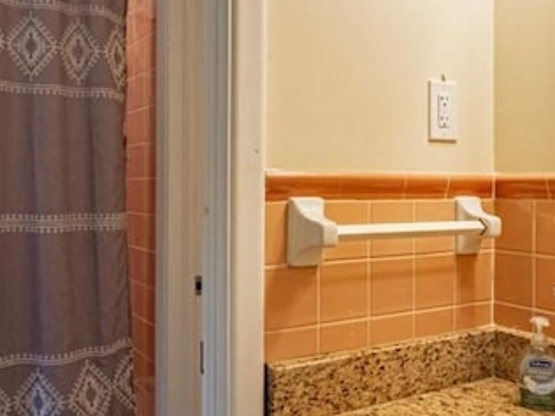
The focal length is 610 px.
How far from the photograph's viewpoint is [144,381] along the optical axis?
6.45 feet

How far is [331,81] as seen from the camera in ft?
3.27

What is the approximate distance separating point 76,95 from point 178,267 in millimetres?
549

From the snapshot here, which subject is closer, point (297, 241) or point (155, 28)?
point (297, 241)

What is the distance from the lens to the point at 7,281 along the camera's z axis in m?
1.66

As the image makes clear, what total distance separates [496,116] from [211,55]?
0.57 metres

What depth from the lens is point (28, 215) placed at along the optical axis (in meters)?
1.66

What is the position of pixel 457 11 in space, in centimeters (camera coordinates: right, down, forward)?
(34, -38, 112)

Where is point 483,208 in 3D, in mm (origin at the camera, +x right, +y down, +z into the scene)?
(403, -1, 1152)

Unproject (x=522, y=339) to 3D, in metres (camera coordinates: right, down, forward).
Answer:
(0.46, 0.24, 1.10)

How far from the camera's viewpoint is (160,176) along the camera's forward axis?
1759mm

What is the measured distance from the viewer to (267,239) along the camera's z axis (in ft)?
3.11

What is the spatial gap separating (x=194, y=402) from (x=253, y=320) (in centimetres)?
93

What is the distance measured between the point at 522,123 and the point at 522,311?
35cm

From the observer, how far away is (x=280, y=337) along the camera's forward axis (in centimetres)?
97

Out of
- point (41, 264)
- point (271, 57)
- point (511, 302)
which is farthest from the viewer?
point (41, 264)

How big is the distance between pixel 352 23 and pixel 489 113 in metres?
0.35

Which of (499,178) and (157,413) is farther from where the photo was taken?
(157,413)

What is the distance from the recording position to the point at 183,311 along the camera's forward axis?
175 centimetres

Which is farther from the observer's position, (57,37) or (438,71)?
(57,37)

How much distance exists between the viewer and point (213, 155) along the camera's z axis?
0.95 m

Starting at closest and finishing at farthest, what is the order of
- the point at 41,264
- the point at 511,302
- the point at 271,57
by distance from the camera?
1. the point at 271,57
2. the point at 511,302
3. the point at 41,264

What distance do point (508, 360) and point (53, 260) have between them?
1158 mm
